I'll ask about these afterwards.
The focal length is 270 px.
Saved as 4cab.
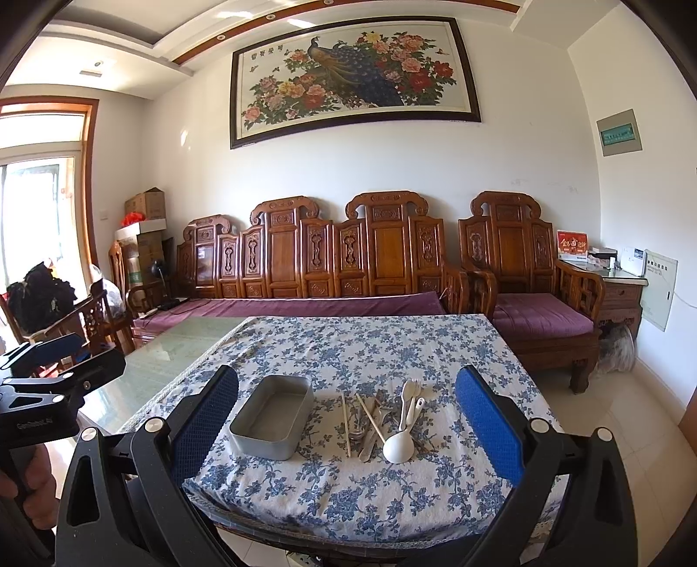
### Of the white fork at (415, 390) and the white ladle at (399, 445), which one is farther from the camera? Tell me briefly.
The white fork.

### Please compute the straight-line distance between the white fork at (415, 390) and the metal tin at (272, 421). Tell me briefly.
About 324 mm, straight-line.

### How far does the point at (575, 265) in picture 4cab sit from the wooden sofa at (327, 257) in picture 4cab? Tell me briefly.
Around 1624 mm.

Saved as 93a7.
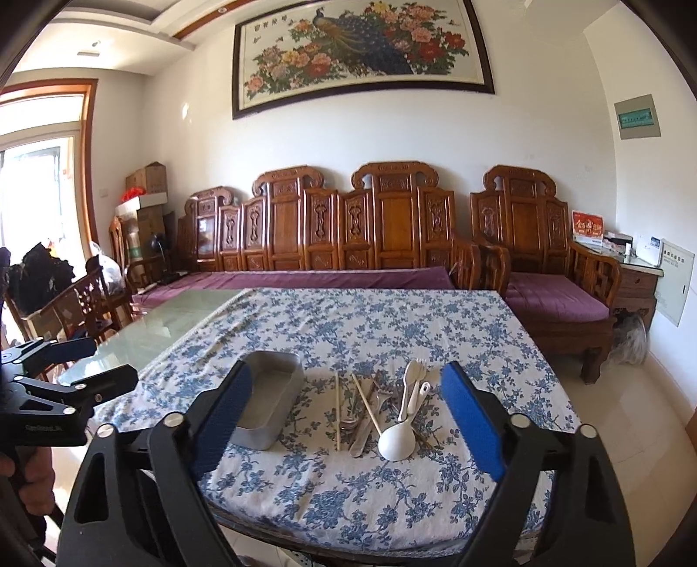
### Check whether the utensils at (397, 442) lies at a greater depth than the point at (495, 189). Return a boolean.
false

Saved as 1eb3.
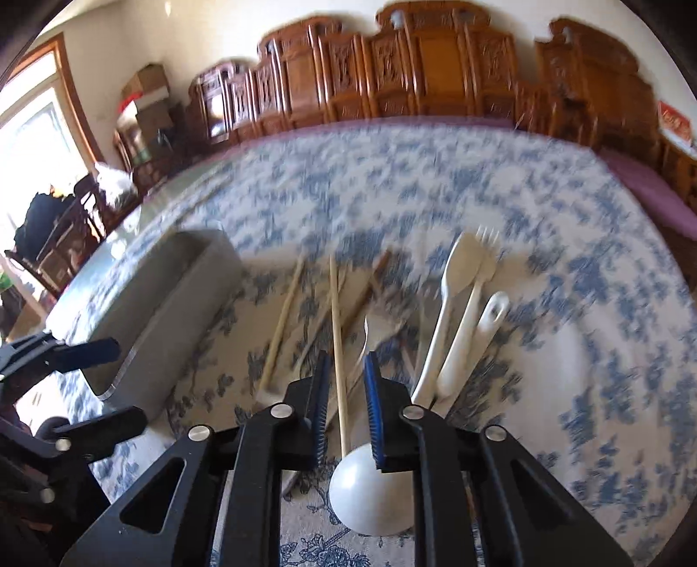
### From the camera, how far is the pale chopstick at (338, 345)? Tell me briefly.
Approximately 186 mm.

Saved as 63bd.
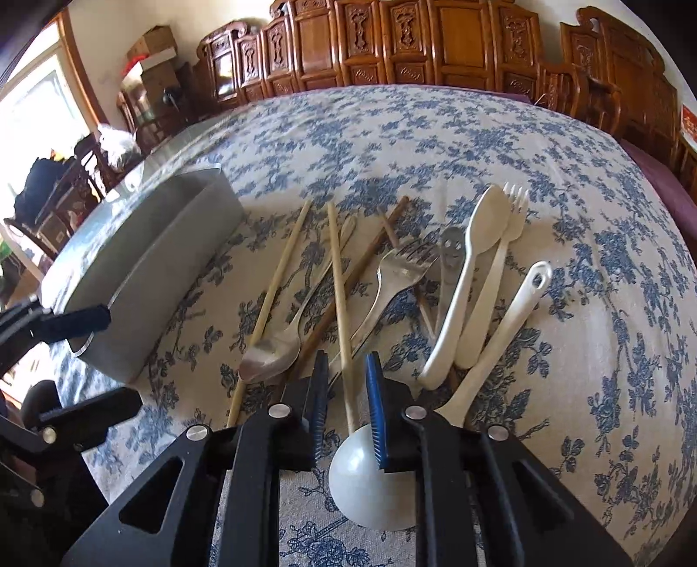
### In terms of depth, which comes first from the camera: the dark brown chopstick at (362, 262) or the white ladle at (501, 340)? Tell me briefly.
The white ladle, it seems.

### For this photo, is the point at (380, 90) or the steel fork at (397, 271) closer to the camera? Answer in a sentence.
That's the steel fork at (397, 271).

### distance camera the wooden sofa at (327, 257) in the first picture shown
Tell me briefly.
Roughly 1711 mm.

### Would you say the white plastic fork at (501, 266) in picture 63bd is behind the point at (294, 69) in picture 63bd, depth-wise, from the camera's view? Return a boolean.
false

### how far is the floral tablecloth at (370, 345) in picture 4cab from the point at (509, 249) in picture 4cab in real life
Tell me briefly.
~1225 mm

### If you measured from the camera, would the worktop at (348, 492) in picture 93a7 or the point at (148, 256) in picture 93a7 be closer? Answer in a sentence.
The worktop at (348, 492) in picture 93a7 sits closer.

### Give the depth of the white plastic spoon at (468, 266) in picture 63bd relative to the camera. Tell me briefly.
148 mm or so.

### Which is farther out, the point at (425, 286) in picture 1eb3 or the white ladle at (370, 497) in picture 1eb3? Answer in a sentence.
I think the point at (425, 286) in picture 1eb3.

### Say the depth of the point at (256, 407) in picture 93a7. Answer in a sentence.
It's roughly 447 mm from the lens.

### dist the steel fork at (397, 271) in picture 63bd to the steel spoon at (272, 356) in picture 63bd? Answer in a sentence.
My estimate is 82 mm.

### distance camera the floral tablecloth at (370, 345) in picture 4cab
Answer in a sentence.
It's about 826 mm away.

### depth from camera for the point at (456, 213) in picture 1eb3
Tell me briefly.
Roughly 264 mm from the viewpoint.

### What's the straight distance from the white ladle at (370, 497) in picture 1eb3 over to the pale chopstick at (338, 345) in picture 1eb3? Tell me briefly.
107 mm

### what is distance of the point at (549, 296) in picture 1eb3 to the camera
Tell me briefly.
Approximately 171 mm.

